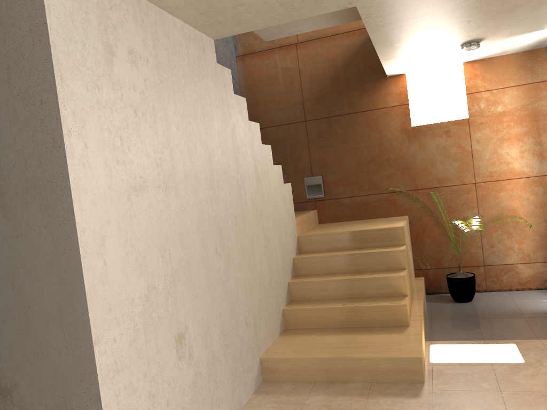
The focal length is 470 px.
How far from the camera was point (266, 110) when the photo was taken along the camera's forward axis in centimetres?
585

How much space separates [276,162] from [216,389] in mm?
3484

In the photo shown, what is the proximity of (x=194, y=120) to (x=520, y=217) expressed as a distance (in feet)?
12.7

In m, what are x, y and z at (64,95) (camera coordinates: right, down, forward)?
(-0.82, -0.43, 1.87)

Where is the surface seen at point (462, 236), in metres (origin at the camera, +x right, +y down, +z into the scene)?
(1.92, 0.32, 4.82)

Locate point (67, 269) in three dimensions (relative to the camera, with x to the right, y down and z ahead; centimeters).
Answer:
(-82, 26, 188)

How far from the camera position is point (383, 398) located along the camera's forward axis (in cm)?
302

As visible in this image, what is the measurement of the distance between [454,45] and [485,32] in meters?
0.34

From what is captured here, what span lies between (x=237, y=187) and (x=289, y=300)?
139 cm

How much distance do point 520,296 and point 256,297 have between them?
3020mm

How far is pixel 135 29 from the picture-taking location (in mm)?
2400

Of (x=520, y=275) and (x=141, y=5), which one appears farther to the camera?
(x=520, y=275)

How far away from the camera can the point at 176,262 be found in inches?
99.6

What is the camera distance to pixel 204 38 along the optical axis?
317 cm

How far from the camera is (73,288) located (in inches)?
74.0

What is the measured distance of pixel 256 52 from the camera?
5.83m

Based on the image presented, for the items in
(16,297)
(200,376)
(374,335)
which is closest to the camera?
(16,297)

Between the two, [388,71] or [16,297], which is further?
[388,71]

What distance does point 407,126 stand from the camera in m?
5.36

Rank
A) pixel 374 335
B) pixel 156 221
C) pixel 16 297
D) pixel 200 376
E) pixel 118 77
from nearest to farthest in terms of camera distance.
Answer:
pixel 16 297, pixel 118 77, pixel 156 221, pixel 200 376, pixel 374 335

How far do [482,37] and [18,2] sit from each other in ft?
12.3

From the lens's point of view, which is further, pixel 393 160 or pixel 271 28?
pixel 393 160

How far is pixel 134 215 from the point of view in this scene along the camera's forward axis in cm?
222
